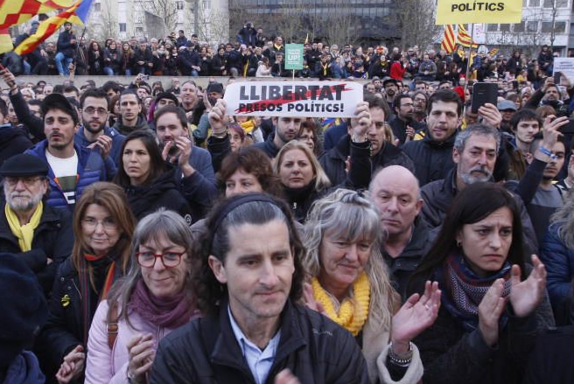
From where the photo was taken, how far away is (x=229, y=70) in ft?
68.6

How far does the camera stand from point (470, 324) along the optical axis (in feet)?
8.86

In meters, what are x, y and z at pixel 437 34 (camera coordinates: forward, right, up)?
(44.47, 12.24, 12.84)

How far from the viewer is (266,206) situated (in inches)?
84.7

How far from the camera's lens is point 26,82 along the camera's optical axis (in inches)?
577

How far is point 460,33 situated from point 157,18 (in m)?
20.8

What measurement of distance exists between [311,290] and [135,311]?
0.90 m

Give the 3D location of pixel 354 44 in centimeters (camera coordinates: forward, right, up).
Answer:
(5218, 649, 1427)

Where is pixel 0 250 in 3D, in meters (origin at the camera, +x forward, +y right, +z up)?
(3.71, -2.02, -0.41)

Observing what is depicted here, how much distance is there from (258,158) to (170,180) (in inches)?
36.3

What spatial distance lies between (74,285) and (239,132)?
3.07 m

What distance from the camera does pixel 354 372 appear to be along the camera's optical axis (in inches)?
82.5

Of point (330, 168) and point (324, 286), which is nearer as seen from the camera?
point (324, 286)

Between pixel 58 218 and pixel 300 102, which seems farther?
pixel 300 102

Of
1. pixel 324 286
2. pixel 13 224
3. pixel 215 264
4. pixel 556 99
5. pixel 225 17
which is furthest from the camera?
pixel 225 17

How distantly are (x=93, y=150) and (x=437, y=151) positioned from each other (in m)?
3.55

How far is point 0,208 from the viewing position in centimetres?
406

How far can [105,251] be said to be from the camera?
333cm

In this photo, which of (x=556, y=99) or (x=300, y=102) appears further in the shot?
(x=556, y=99)

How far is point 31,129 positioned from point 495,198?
19.3ft

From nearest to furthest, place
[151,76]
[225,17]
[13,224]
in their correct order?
[13,224], [151,76], [225,17]

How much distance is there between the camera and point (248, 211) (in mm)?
2115

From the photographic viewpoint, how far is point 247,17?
48.2 metres
